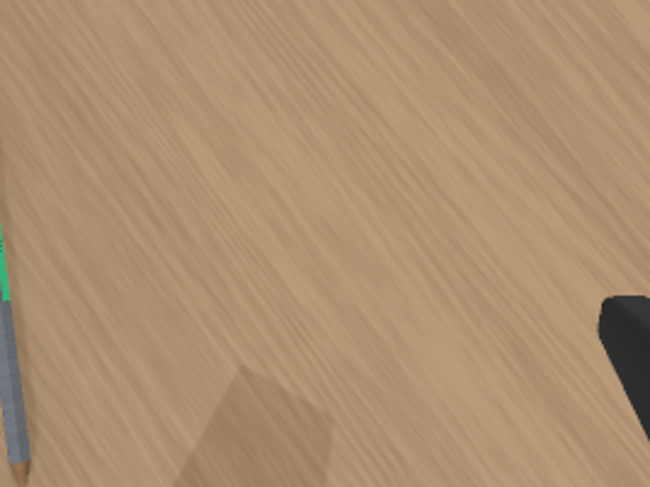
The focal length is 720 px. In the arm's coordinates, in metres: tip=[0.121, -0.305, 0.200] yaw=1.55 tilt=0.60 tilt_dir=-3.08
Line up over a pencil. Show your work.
Pencil: at (3, 328)
Where the gripper would land if it went straight down: (312, 323)
Gap right in the picture: about -0.100 m
Gap up in the picture: about 0.000 m
Picture right, in the arm's axes = (cos(yaw), sin(yaw)) = (cos(1.55), sin(1.55)) = (0.021, 1.000)
Picture up, in the arm's axes = (-sin(yaw), cos(yaw)) = (-1.000, 0.021)
Move = gap right * picture right + gap up * picture up = -0.100 * (0.021, 1.000) + 0.000 * (-1.000, 0.021) = (-0.002, -0.100) m
Target = tip + move = (0.121, -0.305) + (-0.002, -0.100) = (0.119, -0.405) m
Length of the move = sqrt((-0.002)^2 + (-0.100)^2) = 0.100 m
Lined up before moving (within 0.02 m)? 0.100 >= 0.02, so no
